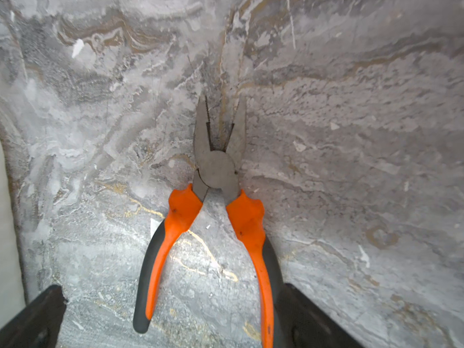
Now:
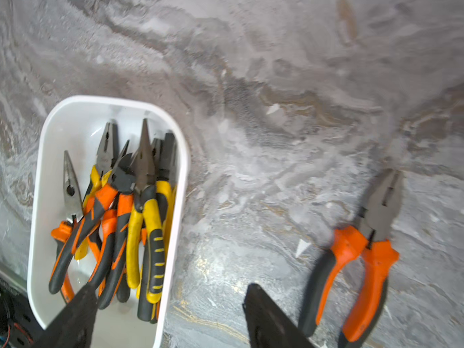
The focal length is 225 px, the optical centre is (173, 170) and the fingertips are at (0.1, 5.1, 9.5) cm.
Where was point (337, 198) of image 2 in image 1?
[178, 150]
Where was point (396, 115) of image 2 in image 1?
[221, 8]
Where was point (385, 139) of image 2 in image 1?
[215, 48]
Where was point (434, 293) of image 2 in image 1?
[322, 253]
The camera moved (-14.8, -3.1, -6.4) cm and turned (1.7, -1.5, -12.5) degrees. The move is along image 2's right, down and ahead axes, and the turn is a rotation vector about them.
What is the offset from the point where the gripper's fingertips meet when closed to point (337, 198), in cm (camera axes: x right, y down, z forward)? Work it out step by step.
In image 1: (178, 150)
Lens distortion: small
Corrected for the turn = (178, 150) rotated by (-1.7, 1.5, 12.5) degrees = (187, 159)
Parallax in x = 187 - 337 = -150 px
Pixels from centre = 187 - 173 = 14 px
Depth = (focal length * move right - pixels from centre * move ahead) / parallax = (225 * (-14.8) - 14 * (-6.4)) / (-150) = (-3330 - (-89.6)) / (-150) = -3240.4 / (-150) = 21.6 cm
Right of the camera: about 15.8 cm
Down from the camera: about 2.5 cm
Offset = (right, down, depth) - fingertips = (15.8, 2.5, 21.6) - (0.1, 5.1, 9.5) = (15.7, -2.6, 12.1) cm
Between the fingers? no
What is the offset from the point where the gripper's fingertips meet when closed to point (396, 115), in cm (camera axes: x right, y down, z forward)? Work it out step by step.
In image 1: (221, 8)
Lens distortion: small
Corrected for the turn = (221, 8) rotated by (-1.7, 1.5, 12.5) degrees = (259, 31)
Parallax in x = 259 - 396 = -137 px
Pixels from centre = 259 - 173 = 86 px
Depth = (focal length * move right - pixels from centre * move ahead) / parallax = (225 * (-14.8) - 86 * (-6.4)) / (-137) = (-3330 - (-550.4)) / (-137) = -2779.6 / (-137) = 20.3 cm
Right of the camera: about 20.3 cm
Down from the camera: about -4.6 cm
Offset = (right, down, depth) - fingertips = (20.3, -4.6, 20.3) - (0.1, 5.1, 9.5) = (20.2, -9.7, 10.8) cm
Between the fingers? no
